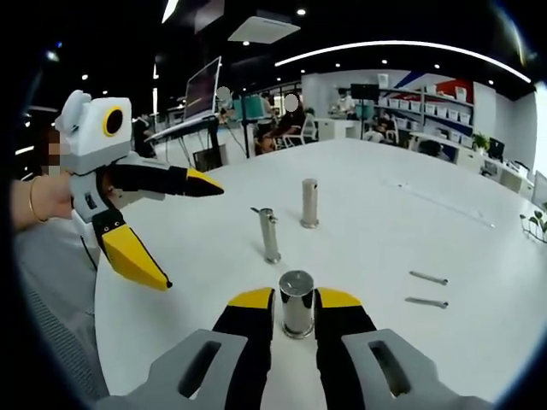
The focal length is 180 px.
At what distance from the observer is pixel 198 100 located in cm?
59.7

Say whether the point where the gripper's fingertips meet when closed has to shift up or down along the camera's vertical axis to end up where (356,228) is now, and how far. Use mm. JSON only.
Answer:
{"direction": "up", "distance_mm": 34}

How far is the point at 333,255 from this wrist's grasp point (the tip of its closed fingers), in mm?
86

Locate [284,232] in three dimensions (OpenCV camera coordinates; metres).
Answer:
(-0.001, 0.033, 0.239)

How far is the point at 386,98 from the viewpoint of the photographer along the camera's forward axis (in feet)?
12.451

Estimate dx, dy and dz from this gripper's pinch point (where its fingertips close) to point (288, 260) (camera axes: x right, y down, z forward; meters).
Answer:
(0.000, -0.004, 0.068)

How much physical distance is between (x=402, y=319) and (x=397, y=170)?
0.455m

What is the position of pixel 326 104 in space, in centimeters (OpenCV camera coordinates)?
(130.3, -323.7, 489.9)

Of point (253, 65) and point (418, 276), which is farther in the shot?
point (253, 65)

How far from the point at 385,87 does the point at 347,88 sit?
1203 mm

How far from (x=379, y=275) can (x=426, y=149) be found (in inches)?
159.69

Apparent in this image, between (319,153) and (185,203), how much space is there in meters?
0.480

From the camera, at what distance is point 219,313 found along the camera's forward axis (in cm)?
13.5

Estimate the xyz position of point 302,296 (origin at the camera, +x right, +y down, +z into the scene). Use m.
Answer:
(0.010, 0.048, 0.090)

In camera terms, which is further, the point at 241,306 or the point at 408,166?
the point at 408,166

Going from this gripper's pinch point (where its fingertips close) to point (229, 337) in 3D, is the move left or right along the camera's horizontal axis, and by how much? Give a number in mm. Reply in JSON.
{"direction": "left", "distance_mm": 26}

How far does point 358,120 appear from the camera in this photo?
3.469 meters

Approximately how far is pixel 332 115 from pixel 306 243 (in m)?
5.177

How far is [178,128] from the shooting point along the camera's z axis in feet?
1.515

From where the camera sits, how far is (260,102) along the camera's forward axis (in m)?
1.565

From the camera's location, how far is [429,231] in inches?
8.15

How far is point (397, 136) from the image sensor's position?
358.5cm

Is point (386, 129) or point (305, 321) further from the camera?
point (386, 129)

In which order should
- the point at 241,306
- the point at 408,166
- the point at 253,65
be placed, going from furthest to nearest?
the point at 253,65
the point at 408,166
the point at 241,306

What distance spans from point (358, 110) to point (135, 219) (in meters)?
4.113

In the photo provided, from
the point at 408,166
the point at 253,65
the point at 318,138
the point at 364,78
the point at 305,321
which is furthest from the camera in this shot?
the point at 364,78

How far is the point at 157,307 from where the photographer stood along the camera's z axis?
0.132 m
